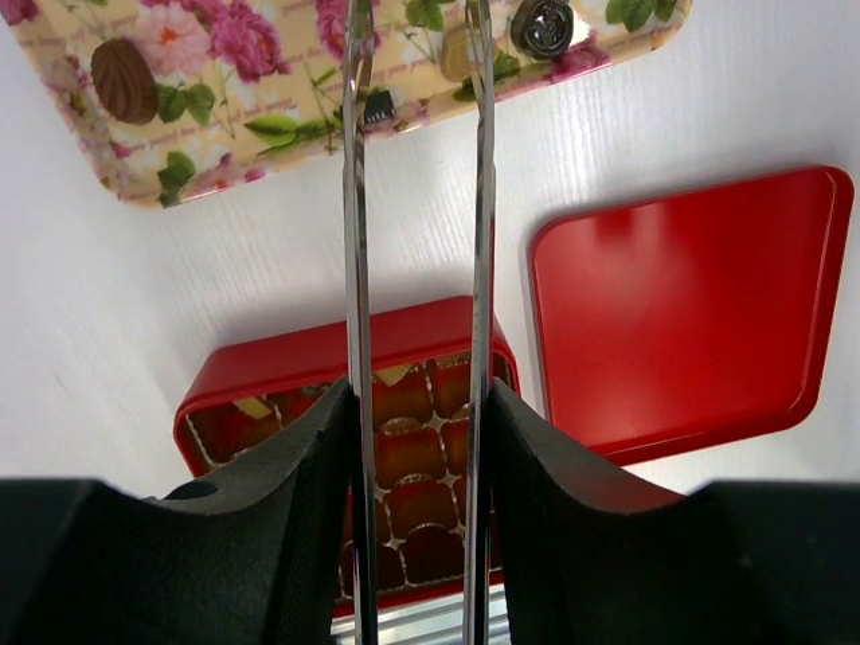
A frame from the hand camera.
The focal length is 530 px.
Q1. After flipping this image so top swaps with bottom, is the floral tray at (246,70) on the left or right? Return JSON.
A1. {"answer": "left"}

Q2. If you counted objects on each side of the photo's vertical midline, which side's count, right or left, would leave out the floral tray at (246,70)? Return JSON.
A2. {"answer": "right"}

